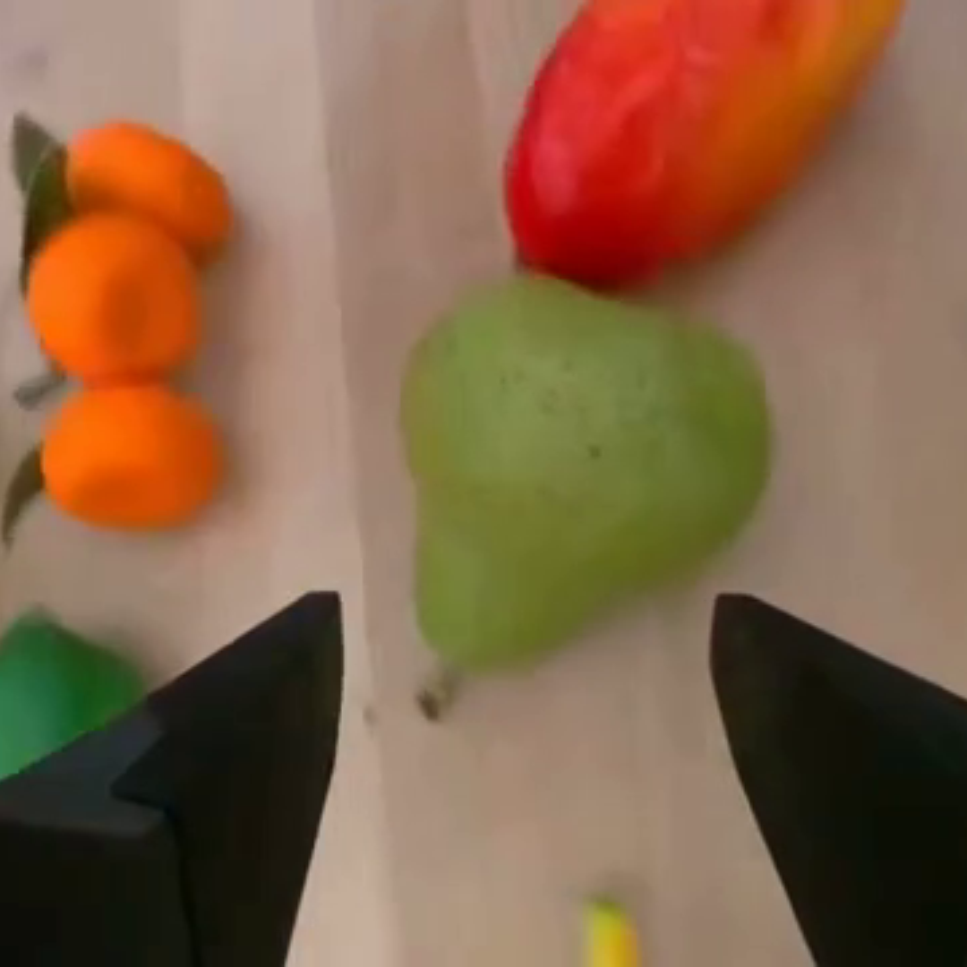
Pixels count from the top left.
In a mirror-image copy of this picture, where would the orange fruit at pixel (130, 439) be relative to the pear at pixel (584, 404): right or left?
Right
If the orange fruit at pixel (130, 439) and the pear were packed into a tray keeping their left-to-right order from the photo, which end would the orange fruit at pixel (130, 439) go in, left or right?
Left
